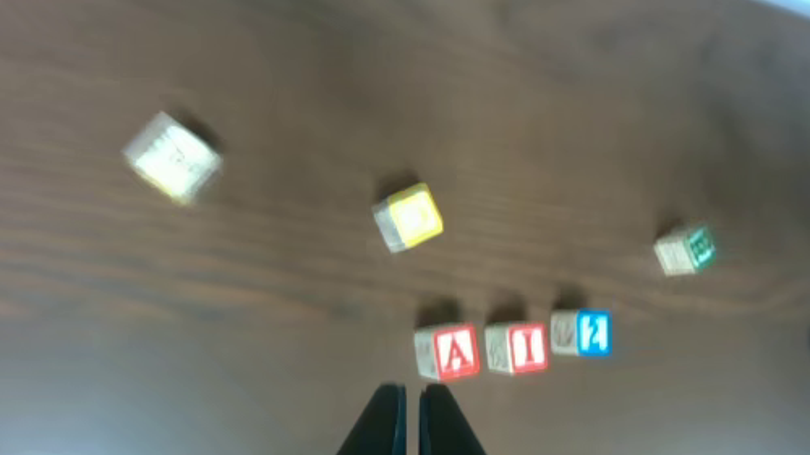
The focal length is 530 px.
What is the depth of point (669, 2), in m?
0.516
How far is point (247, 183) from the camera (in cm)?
33.0
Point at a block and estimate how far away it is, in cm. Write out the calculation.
Position in the image: (407, 214)
Edges: (381, 230), (435, 206)
Size in the image = sqrt((435 - 381)^2 + (230 - 206)^2) = 59 px
True size: about 3.8 cm
Distance from the camera = focal length * true size / size in the image = 530 * 3.8 / 59 = 34.1 cm
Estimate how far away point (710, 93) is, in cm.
51.8
